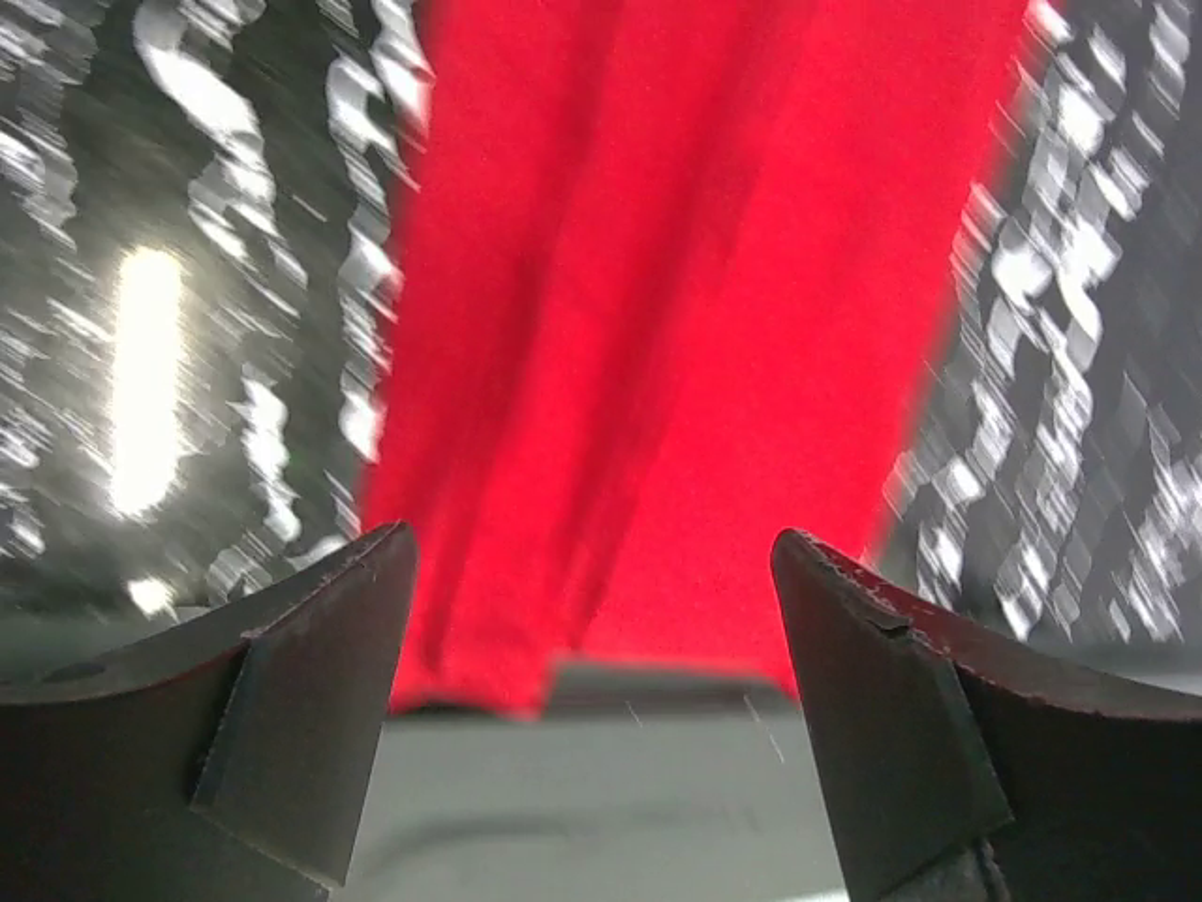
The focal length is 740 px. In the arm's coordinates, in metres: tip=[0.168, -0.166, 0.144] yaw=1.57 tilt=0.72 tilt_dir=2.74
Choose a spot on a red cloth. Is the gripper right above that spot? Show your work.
Red cloth: at (682, 217)
Spot straight below the gripper: (479, 436)
Error right in the picture: about 0.080 m
Error up in the picture: about 0.083 m
Picture right, in the arm's axes = (cos(yaw), sin(yaw)) = (cos(1.57), sin(1.57)) = (0.001, 1.000)
Picture up, in the arm's axes = (-sin(yaw), cos(yaw)) = (-1.000, 0.001)
Move = error right * picture right + error up * picture up = 0.080 * (0.001, 1.000) + 0.083 * (-1.000, 0.001) = (-0.083, 0.080) m
Target = tip + move = (0.168, -0.166) + (-0.083, 0.080) = (0.085, -0.086) m
Distance to move = sqrt((-0.083)^2 + 0.080^2) = 0.115 m
Lined up (within 0.02 m)? 0.115 >= 0.02, so no
